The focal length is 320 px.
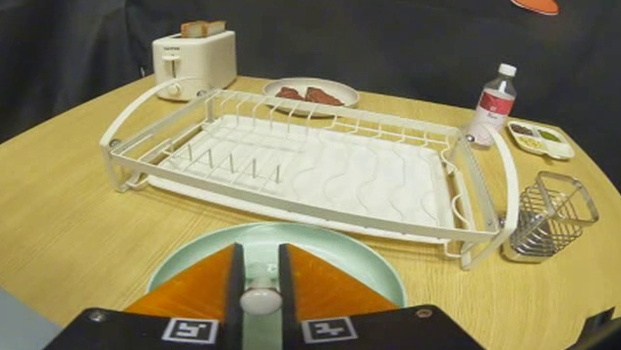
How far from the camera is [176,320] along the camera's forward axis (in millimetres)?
76

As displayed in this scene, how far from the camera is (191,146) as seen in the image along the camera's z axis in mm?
440

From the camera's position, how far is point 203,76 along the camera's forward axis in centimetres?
56.8

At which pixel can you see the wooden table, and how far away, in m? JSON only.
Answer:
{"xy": [46, 214], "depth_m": 0.276}

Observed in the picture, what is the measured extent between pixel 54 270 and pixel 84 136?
0.318 m

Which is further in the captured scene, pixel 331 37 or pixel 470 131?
pixel 331 37

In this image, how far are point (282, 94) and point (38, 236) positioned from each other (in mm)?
553

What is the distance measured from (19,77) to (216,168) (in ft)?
2.640

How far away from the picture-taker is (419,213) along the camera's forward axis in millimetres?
381

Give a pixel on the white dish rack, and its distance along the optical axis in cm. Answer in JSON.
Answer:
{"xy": [321, 181], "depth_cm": 41.7}

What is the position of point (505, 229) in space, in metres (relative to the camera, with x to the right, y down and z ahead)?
(0.159, 0.054, 0.223)

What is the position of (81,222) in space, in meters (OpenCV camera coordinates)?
(-0.242, 0.068, 0.282)

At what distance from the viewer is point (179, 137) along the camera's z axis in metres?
0.450

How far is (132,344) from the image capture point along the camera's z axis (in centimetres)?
6.1

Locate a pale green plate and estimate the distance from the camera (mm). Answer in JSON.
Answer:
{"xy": [363, 261], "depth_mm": 273}

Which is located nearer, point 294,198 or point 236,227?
point 236,227

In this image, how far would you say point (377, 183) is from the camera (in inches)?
17.01

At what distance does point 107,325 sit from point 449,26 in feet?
2.773

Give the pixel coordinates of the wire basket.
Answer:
(549, 219)

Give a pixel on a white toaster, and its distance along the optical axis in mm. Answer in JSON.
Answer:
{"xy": [196, 59], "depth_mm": 536}

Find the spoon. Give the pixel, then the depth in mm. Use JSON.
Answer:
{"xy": [260, 301], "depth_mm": 104}

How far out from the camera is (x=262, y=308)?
104 mm

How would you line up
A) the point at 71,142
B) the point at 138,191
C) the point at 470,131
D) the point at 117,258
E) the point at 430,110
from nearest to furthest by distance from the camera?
the point at 117,258, the point at 138,191, the point at 71,142, the point at 470,131, the point at 430,110
